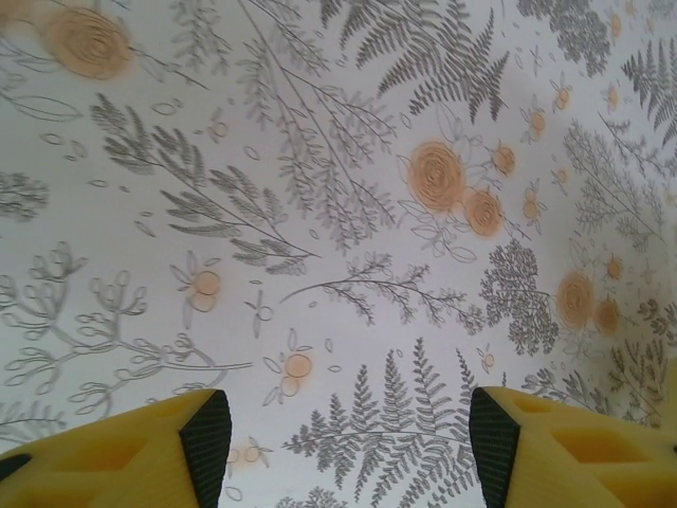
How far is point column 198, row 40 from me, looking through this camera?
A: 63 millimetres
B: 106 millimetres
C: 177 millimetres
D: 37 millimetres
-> C
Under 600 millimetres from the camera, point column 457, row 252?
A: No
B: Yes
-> B
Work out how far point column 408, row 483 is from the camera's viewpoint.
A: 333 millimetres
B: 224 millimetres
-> B
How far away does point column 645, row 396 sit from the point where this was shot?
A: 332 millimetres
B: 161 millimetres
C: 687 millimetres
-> A
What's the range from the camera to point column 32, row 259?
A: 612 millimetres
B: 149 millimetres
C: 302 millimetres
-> B
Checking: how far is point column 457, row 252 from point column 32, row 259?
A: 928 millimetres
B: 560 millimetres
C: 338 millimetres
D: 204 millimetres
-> D
